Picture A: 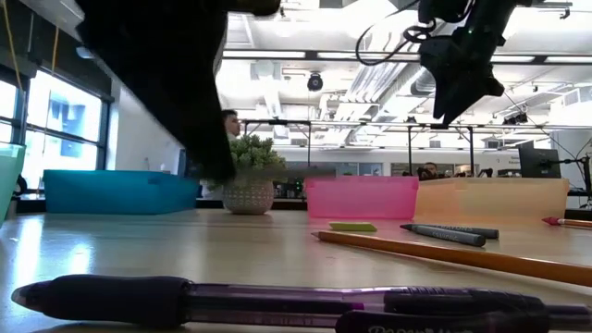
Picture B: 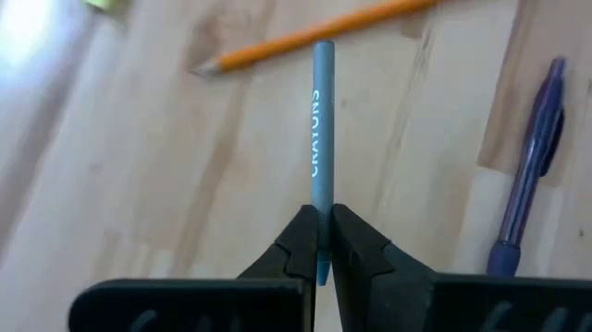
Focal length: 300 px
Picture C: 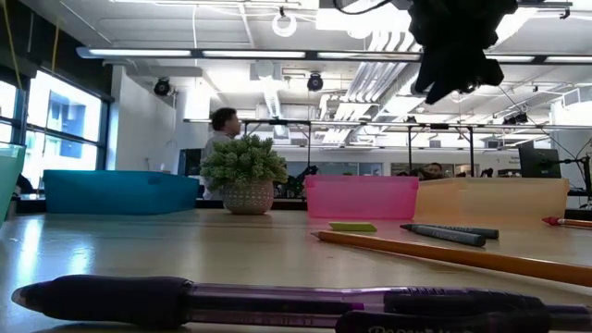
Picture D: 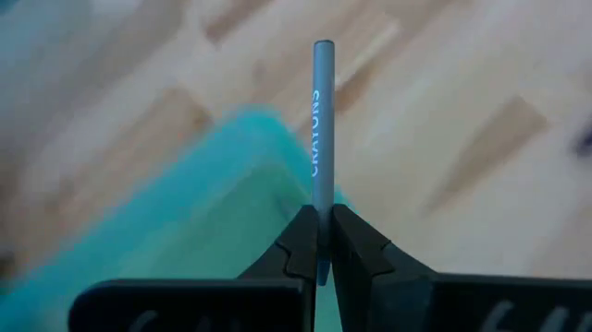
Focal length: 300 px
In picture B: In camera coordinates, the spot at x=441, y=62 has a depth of 6.1 inches.
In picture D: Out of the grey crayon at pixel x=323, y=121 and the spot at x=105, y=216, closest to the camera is the grey crayon at pixel x=323, y=121.
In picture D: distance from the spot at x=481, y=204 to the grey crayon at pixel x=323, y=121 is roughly 6.5 inches
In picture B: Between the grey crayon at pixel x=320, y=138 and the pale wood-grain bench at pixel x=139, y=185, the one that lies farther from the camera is the pale wood-grain bench.
